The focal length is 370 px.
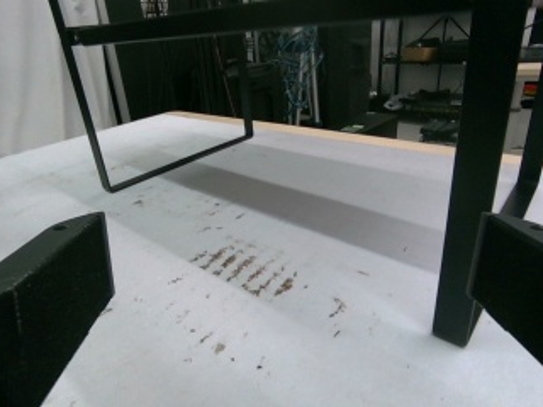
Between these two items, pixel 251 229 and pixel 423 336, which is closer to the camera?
pixel 423 336

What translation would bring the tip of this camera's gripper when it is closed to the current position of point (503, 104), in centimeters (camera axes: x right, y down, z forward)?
(7.2, -3.9, 1.0)

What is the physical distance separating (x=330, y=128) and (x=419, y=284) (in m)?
2.377

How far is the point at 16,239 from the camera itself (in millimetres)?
284

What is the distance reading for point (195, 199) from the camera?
1.085 ft

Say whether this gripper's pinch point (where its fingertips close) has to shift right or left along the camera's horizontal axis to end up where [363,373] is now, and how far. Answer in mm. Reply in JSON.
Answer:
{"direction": "right", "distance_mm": 36}

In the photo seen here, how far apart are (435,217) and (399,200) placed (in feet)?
0.113

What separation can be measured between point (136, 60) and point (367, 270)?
78.43 inches

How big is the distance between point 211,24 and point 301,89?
2.266 meters

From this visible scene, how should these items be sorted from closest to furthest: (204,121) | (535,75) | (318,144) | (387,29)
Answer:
(318,144) < (204,121) < (535,75) < (387,29)

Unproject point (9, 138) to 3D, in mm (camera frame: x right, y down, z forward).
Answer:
(-1134, -283, 1535)

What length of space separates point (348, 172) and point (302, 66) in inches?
84.03

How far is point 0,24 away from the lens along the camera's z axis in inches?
56.82

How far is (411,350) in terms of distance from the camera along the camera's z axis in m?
0.171

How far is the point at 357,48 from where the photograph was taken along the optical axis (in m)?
2.314

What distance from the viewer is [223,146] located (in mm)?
457

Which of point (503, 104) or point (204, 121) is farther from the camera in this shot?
point (204, 121)

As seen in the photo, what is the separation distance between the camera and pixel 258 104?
2.069m

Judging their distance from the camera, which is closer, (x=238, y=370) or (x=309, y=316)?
(x=238, y=370)

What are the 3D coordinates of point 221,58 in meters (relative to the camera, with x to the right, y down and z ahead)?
(-0.203, -0.586, 1.476)

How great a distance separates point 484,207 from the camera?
139 mm

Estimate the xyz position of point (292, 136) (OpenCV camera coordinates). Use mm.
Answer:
(27, -88, 486)

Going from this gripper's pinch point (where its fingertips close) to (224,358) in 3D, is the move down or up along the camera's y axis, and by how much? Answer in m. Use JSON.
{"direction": "down", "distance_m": 0.067}

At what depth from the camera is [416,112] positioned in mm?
2913

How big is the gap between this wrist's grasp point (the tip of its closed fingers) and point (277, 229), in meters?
0.161

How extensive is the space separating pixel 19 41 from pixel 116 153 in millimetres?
1473

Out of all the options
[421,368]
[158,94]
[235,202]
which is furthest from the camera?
[158,94]
